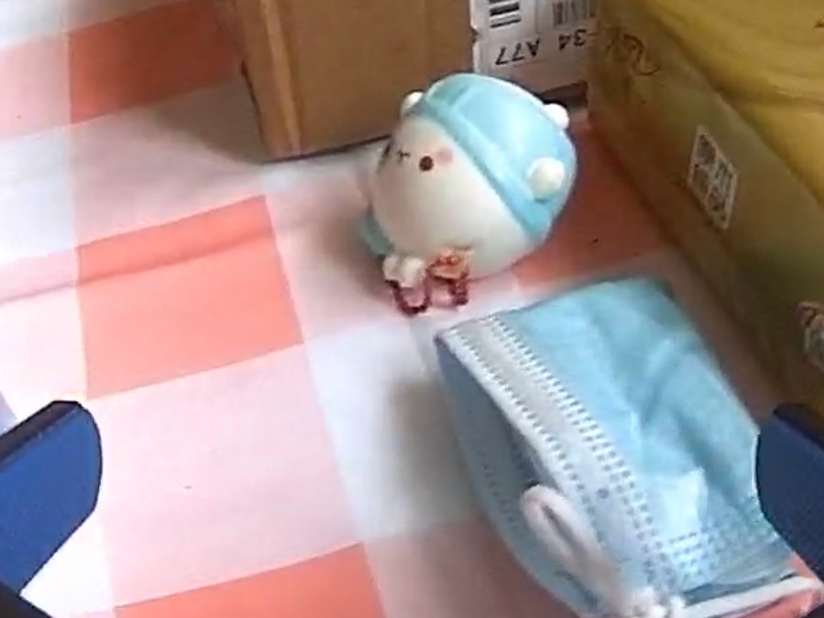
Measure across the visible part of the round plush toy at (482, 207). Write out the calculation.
True span ≈ 4.4 cm
Edge pixels: (380, 152), (543, 241)
Span in pixels = sqrt((543 - 380)^2 + (241 - 152)^2) = 186 px
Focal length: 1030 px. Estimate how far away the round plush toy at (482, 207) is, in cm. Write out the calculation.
Distance from the camera = focal length * true span / span in pixels = 1030 * 4.4 / 186 = 24.4 cm
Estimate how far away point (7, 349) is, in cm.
24.9
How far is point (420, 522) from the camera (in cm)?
20.7
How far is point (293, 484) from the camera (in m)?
0.22
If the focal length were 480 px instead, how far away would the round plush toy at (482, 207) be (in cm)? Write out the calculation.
Distance from the camera = focal length * true span / span in pixels = 480 * 4.4 / 186 = 11.4 cm
